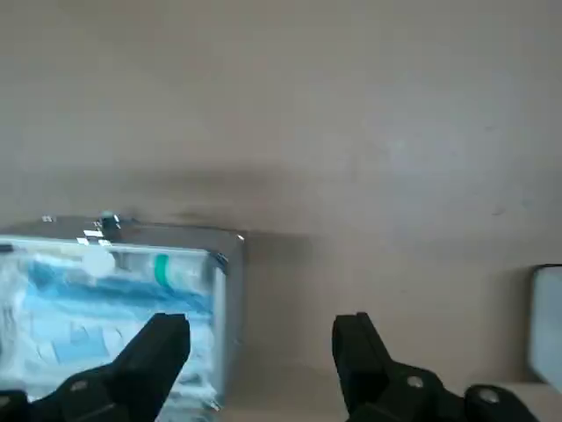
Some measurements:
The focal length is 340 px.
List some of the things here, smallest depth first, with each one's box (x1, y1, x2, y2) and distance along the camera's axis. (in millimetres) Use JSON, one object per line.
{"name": "blue plastic package", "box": [4, 260, 215, 397], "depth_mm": 329}
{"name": "clear plastic storage box", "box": [0, 215, 244, 416], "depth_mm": 339}

